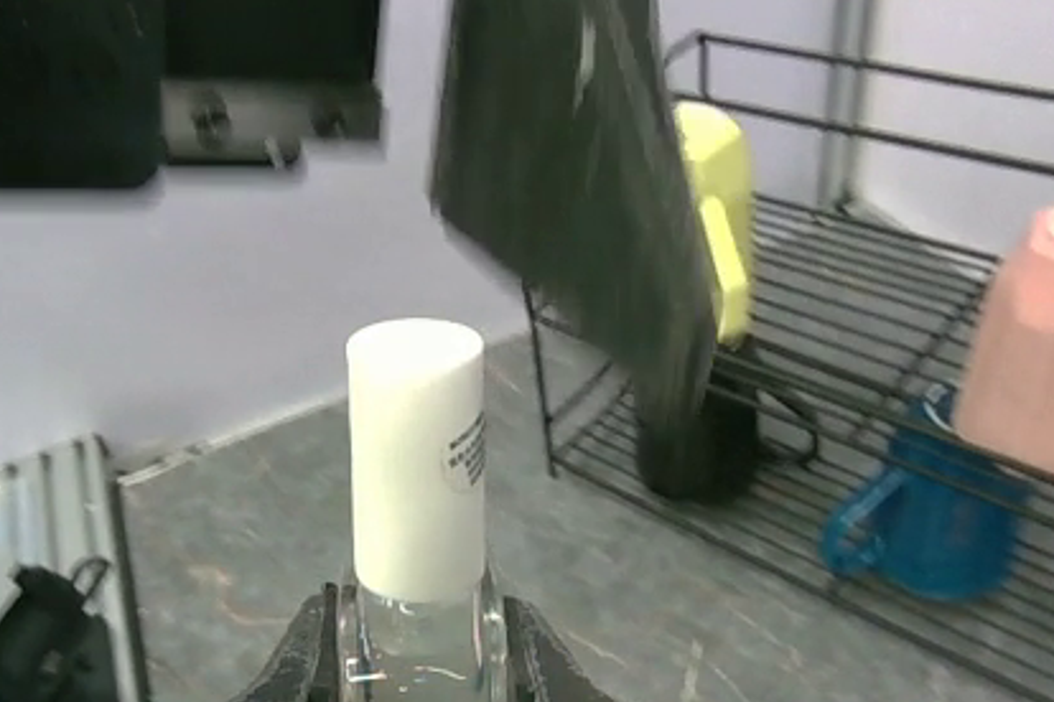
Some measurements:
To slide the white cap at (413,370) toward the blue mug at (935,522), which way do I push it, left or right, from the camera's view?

right

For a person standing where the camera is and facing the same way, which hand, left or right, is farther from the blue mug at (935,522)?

left

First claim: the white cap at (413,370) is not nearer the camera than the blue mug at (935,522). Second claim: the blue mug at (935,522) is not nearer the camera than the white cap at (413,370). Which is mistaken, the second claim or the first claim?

the first claim

